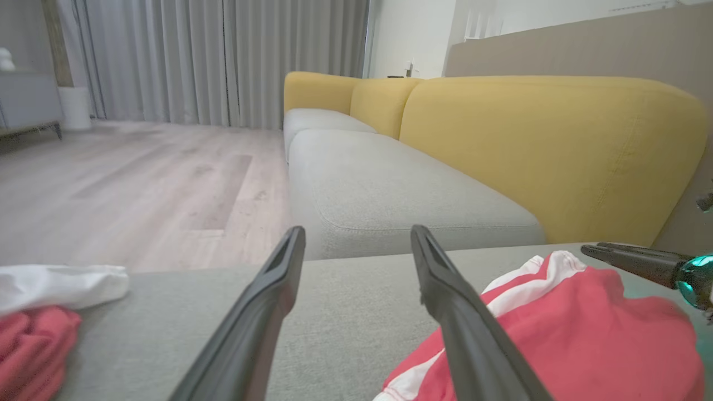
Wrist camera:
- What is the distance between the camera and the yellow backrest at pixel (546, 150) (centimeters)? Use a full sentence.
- The picture puts the yellow backrest at pixel (546, 150) at a depth of 68.7 cm.
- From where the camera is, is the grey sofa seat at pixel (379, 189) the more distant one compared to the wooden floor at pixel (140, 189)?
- No.
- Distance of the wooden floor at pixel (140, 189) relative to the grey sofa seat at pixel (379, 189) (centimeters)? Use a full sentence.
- The distance from the grey sofa seat at pixel (379, 189) to the wooden floor at pixel (140, 189) is 133.8 cm.
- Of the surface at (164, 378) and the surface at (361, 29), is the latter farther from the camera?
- Yes.
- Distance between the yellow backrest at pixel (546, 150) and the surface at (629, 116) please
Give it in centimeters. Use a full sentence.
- In the real scene, the yellow backrest at pixel (546, 150) and the surface at (629, 116) are separated by 17.5 cm, point to point.
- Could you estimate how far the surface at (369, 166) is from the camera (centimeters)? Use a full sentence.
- The distance between the lens and the surface at (369, 166) is 77.8 cm.
